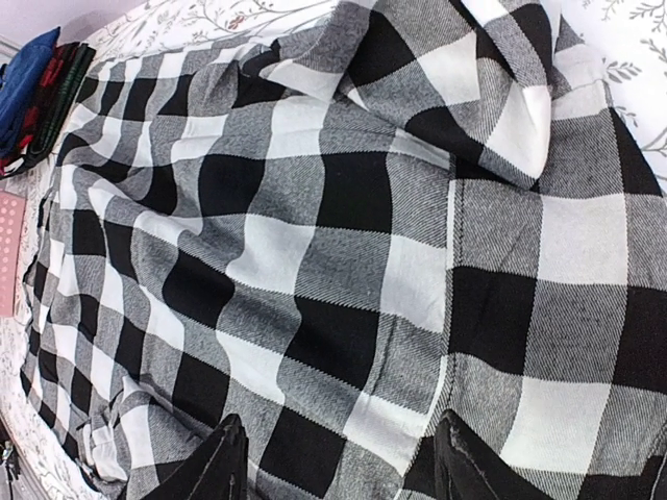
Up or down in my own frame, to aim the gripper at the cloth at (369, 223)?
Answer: It's up.
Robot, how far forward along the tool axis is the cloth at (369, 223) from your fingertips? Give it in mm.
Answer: The cloth at (369, 223) is 95 millimetres ahead.
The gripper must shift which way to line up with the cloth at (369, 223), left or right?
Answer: That's right.
